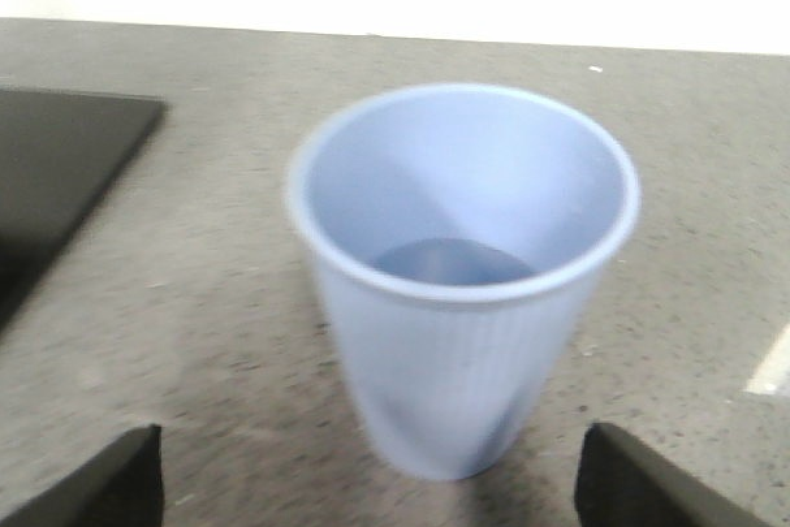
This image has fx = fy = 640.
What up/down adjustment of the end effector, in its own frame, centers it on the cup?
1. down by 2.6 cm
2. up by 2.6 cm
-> 2
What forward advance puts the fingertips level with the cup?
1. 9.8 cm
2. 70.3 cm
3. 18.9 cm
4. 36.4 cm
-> 1
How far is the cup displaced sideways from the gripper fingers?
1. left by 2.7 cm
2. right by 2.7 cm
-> 2
